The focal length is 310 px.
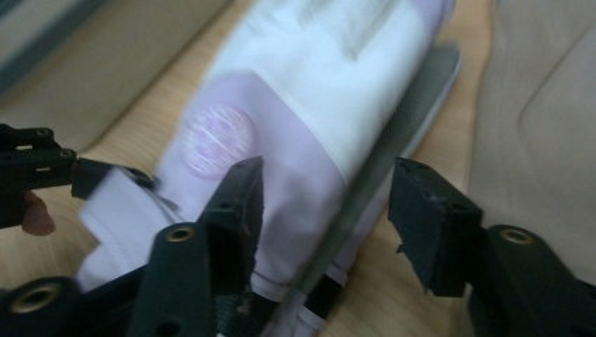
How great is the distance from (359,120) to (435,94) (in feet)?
0.266

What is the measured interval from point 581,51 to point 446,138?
7.6 cm

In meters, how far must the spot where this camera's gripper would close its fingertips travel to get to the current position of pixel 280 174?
0.016

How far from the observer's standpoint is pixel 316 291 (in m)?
0.140

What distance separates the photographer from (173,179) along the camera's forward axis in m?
0.119

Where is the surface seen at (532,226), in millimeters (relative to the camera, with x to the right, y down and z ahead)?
(101, 25, 129)

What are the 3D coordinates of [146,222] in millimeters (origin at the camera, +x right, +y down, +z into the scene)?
(-49, 17, 99)

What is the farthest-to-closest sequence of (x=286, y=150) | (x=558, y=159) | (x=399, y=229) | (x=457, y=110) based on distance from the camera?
(x=457, y=110), (x=558, y=159), (x=286, y=150), (x=399, y=229)

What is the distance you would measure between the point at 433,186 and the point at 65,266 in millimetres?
251

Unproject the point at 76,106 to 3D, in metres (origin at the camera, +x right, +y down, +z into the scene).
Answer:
(-0.186, -0.053, 0.255)

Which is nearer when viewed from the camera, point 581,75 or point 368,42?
point 368,42

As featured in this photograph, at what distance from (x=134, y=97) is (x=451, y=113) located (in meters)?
0.272

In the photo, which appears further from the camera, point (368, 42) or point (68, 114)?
point (68, 114)

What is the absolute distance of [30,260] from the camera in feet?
0.763

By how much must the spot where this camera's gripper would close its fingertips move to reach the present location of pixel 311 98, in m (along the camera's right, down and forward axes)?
(-0.003, -0.035, 0.004)

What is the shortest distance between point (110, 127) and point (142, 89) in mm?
47

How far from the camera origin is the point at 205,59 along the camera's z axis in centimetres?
28.7

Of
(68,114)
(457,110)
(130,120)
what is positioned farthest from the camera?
(130,120)

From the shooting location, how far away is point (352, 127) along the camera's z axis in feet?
0.361

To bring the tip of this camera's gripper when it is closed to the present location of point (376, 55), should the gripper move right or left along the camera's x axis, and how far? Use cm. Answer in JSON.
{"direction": "right", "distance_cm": 2.2}

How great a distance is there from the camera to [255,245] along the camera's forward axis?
8.3 cm

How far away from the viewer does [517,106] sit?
0.158m

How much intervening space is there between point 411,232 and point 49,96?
0.283 metres

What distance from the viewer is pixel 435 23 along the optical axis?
0.129 meters

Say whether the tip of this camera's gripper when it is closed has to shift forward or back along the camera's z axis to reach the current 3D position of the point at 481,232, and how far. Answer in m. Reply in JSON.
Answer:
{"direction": "back", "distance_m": 0.043}

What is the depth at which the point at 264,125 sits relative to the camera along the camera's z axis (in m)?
0.119

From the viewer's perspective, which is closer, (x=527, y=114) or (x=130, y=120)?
(x=527, y=114)
